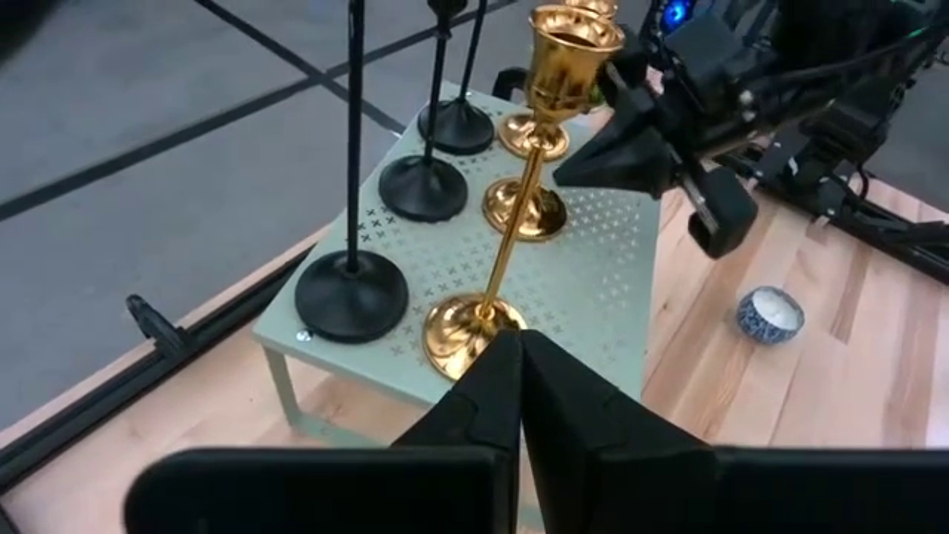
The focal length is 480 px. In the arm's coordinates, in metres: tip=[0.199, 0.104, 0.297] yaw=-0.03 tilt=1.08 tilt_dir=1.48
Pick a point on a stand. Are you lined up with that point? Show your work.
Stand: at (595, 282)
Going straight down, the gripper lands: below the picture
Error right in the picture ≈ 0.092 m
Error up in the picture ≈ 0.165 m
Picture right, in the arm's axes = (cos(yaw), sin(yaw)) = (cos(-0.03), sin(-0.03)) = (1.000, -0.030)
Picture up, in the arm's axes = (-sin(yaw), cos(yaw)) = (0.030, 1.000)
Move = error right × picture right + error up × picture up = 0.092 × (1.000, -0.030) + 0.165 × (0.030, 1.000) = (0.097, 0.162) m
Target = tip + move = (0.199, 0.104) + (0.097, 0.162) = (0.296, 0.266) m
Length of the move = √(0.097² + 0.162²) = 0.189 m
Lined up (within 0.02 m)? 0.189 ≥ 0.02, so no
